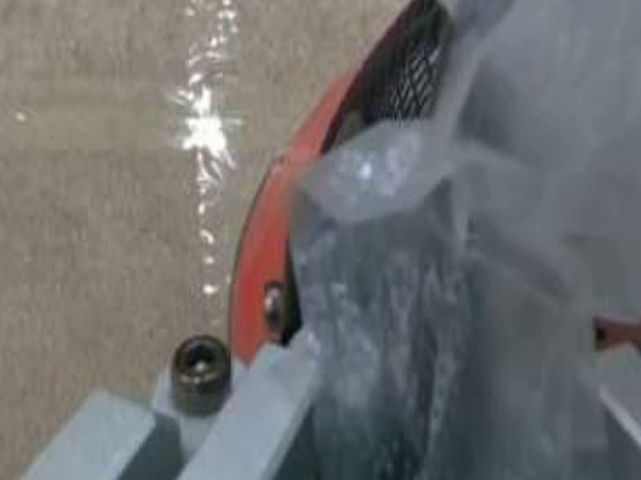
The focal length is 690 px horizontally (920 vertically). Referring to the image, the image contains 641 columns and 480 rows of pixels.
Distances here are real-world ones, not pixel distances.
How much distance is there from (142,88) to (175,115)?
0.027 metres

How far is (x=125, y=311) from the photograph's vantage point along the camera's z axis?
436mm

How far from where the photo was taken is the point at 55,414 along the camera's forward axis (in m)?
0.408

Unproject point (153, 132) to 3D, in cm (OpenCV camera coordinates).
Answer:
(-11.7, -5.7, 47.6)

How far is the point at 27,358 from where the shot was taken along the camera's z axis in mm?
411

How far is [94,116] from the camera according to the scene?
0.465 meters

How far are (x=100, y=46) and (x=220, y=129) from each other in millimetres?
96

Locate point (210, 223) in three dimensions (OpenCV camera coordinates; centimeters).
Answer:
(-7.6, -0.9, 47.2)

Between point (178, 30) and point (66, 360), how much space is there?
0.198 metres

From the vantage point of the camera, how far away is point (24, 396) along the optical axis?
1.330 ft

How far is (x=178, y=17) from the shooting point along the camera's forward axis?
0.509 m

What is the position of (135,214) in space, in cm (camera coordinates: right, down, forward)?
(-12.3, -1.3, 45.6)

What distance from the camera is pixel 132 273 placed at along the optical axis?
1.458ft

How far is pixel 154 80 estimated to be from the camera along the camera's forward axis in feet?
1.602

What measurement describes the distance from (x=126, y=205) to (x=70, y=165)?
41 millimetres

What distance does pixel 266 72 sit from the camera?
1.714 feet
